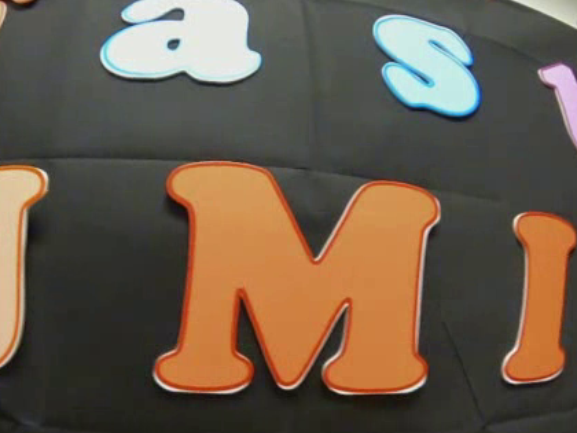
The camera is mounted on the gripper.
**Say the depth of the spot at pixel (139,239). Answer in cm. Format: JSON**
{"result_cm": 54.1}

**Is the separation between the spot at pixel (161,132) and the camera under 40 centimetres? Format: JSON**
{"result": false}

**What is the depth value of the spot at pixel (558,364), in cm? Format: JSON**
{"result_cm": 60.4}

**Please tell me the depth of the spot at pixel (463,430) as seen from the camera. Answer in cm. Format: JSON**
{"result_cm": 56.1}

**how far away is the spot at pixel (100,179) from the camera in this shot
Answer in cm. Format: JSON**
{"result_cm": 54.7}

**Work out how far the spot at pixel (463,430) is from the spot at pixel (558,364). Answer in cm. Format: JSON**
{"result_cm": 21.6}

